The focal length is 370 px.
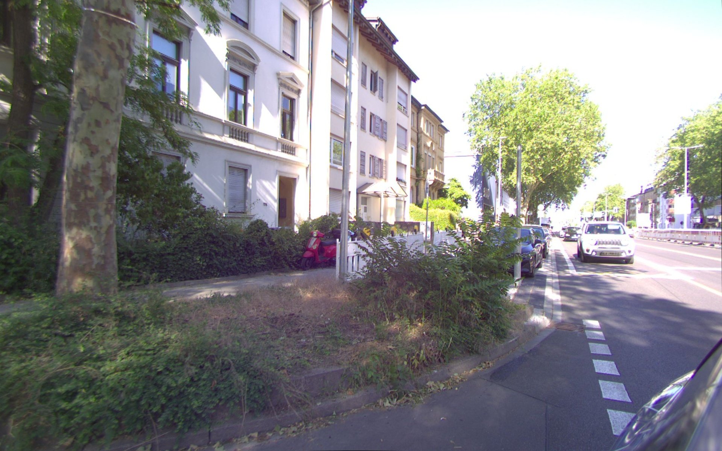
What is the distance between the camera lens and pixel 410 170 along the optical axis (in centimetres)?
3041

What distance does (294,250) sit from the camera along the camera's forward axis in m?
10.7

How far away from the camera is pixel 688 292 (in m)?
8.32

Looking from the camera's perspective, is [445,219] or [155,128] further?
[445,219]

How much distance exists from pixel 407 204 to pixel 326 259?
19597 millimetres

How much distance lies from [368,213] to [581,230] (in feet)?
43.6

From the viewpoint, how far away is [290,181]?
19.1 m

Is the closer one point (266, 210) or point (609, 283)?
point (609, 283)

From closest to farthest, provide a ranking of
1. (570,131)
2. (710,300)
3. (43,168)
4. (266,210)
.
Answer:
(710,300)
(43,168)
(266,210)
(570,131)

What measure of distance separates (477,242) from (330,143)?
1519 cm

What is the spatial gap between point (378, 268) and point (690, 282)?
30.4ft

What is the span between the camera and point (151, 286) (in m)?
7.65

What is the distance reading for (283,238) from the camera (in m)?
10.6

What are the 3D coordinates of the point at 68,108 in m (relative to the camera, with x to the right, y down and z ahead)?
(-5.38, -2.03, 6.98)

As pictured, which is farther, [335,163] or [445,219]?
[445,219]

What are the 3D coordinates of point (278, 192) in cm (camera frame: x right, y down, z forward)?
(-360, -127, 1724)

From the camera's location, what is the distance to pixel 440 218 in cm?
2899

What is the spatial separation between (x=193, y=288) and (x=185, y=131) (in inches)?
274

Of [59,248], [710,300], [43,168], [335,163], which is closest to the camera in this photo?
[59,248]

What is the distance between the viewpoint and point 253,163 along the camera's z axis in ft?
51.9

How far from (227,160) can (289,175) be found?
3.89 meters

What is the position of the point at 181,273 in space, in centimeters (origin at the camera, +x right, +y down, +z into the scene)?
(-380, 110, 813)

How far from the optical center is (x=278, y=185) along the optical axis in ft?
64.9
